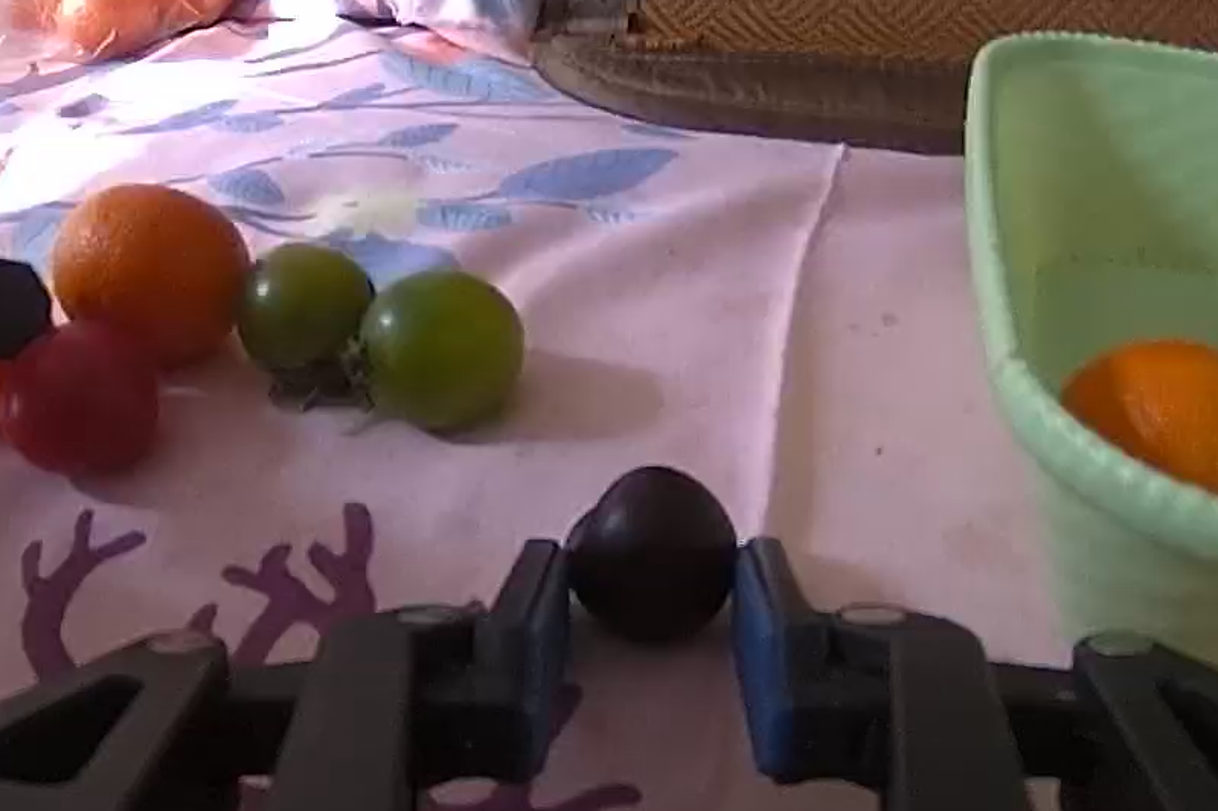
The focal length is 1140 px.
A curtain is lowered over the photo from its top edge. Which of the red tomato @ 81,397 or the dark purple tomato @ 653,557 gets covered first?
The red tomato
Suppose the image were accidentally flipped horizontally. Would the red tomato @ 81,397 then show up to the right or left of the dark purple tomato @ 653,557?
Right
Suppose the gripper picks items starting from the bottom of the frame and working up. Which of the red tomato @ 81,397 or the dark purple tomato @ 653,557 does it pick second?
The red tomato
If the image were flipped only top to bottom, which side of the dark purple tomato @ 653,557 would the red tomato @ 81,397 be on, right or left?
Left
